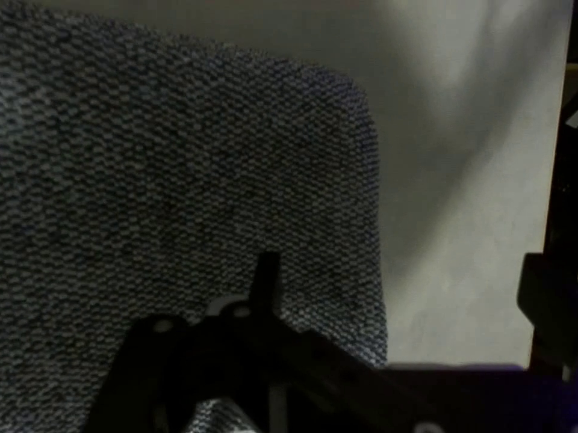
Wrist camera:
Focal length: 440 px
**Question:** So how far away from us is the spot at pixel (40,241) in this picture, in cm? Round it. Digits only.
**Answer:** 16

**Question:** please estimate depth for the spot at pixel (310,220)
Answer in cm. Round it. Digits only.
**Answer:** 21

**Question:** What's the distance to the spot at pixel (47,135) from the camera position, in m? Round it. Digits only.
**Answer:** 0.15

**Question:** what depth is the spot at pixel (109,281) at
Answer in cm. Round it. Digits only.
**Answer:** 18

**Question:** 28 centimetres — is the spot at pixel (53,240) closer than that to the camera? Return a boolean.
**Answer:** true

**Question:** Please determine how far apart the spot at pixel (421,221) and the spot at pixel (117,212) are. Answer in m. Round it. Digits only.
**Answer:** 0.22

